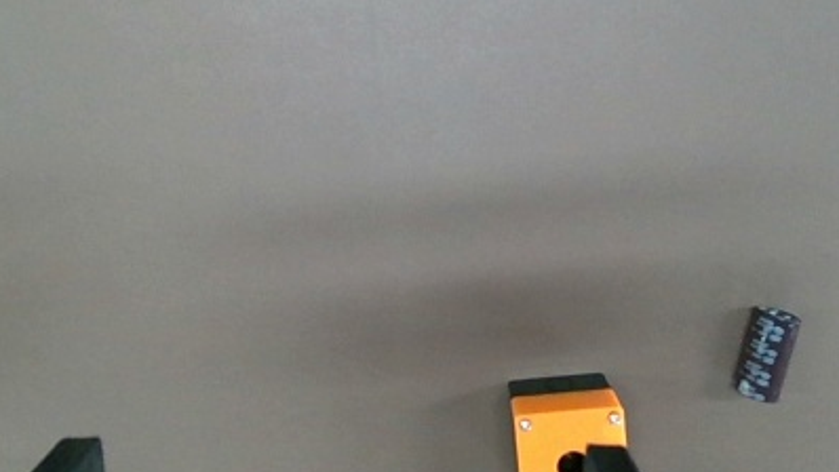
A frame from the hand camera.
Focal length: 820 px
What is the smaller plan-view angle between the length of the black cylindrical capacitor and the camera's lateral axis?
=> 78°
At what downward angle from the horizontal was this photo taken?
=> 78°
